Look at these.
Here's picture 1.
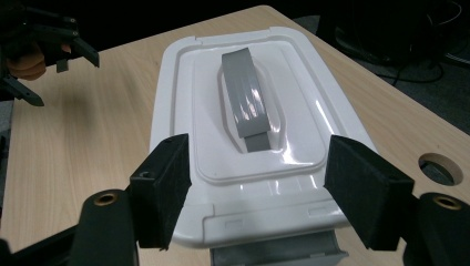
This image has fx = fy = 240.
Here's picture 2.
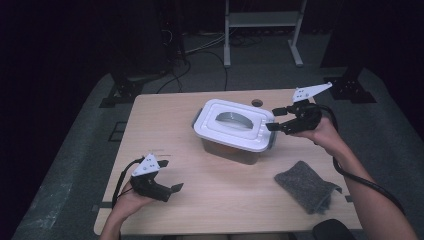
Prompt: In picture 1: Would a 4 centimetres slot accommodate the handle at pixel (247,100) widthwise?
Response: yes

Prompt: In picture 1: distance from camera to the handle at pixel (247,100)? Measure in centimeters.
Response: That's 18 centimetres.

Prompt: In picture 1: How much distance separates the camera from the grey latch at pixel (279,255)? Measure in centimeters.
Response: Roughly 16 centimetres.

